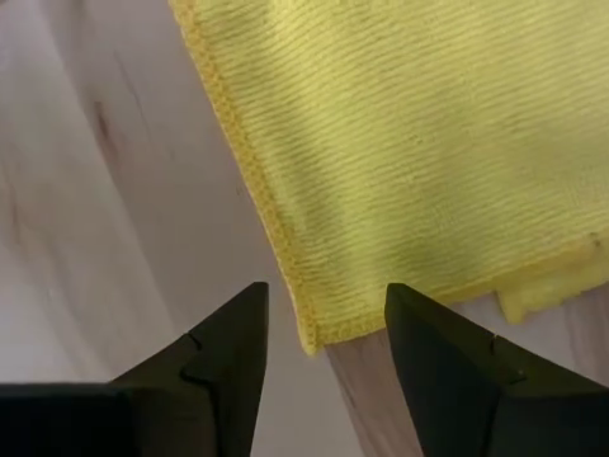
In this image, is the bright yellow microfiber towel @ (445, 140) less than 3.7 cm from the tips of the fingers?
No
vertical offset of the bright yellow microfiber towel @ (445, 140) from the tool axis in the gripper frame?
Up 4.0 cm
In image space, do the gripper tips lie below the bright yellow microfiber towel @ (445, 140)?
Yes
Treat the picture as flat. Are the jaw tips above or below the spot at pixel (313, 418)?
Above
